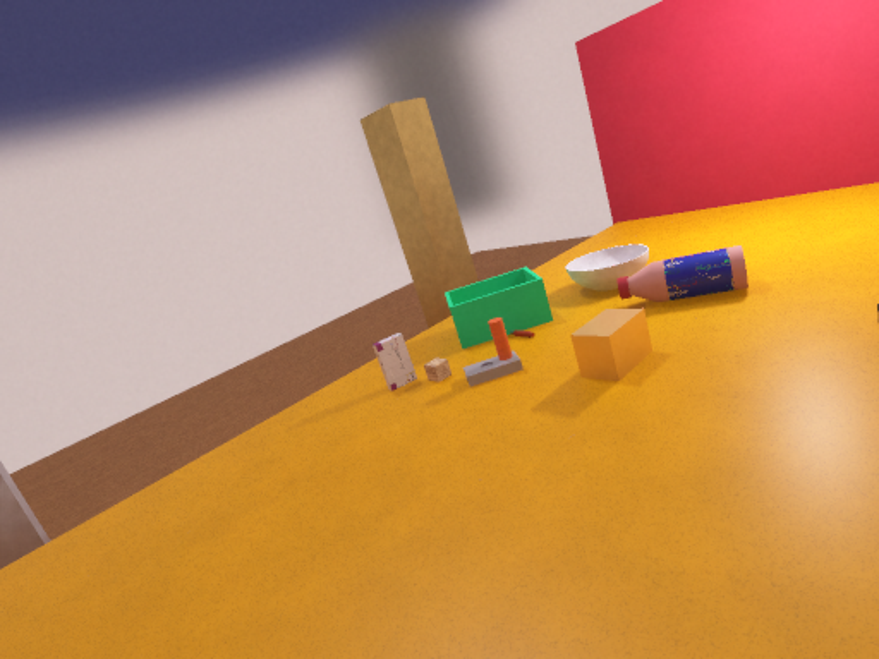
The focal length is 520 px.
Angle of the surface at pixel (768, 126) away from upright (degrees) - 0 deg
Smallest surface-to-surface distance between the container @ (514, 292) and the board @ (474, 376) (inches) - 4.2 in
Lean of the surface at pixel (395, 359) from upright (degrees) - 0 deg
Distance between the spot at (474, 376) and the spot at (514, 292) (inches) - 6.9 in
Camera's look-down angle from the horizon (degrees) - 16 deg
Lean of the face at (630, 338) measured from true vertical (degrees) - 0 deg
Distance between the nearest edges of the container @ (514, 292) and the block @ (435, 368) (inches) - 3.0 in
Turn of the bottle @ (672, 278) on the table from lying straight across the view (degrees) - 23 deg
